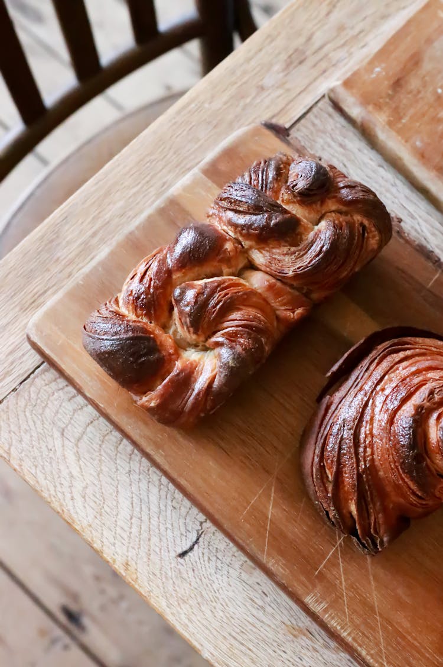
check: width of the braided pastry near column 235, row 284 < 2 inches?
No
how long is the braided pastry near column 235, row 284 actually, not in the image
6.3 inches
